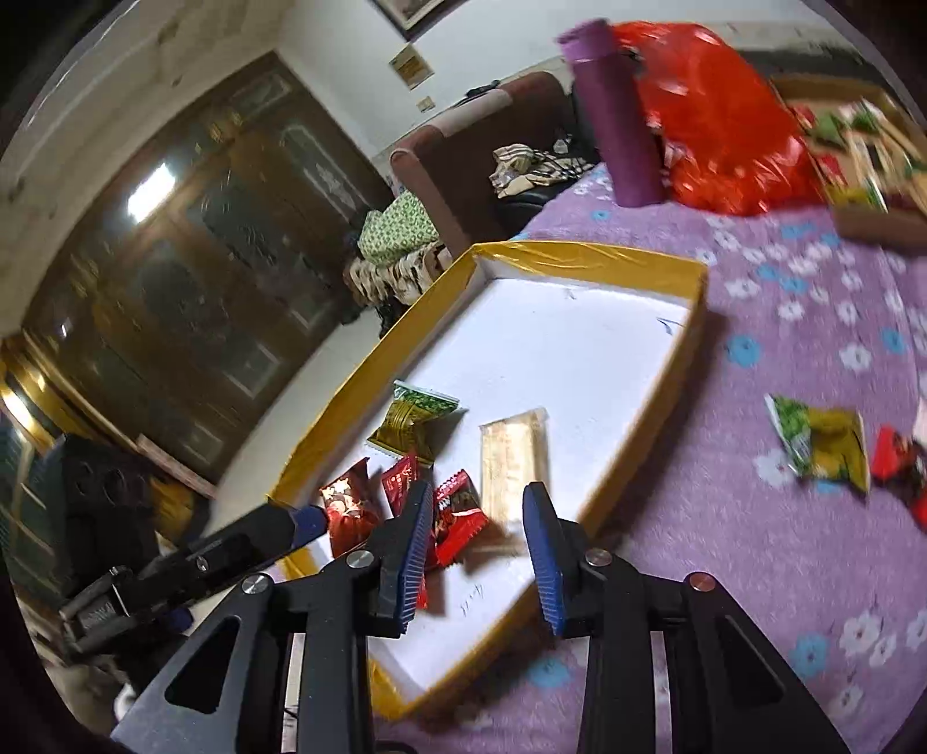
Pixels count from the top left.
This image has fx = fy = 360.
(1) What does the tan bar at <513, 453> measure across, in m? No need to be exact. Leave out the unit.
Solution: 0.04
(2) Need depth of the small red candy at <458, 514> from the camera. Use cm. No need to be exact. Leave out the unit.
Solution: 19
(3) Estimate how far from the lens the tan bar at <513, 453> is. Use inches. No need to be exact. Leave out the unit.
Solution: 8
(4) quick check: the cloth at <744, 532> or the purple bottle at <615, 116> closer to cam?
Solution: cloth
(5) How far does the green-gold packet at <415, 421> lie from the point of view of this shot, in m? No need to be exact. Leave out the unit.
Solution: 0.24
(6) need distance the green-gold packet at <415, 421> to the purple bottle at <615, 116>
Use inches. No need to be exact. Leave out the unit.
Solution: 14
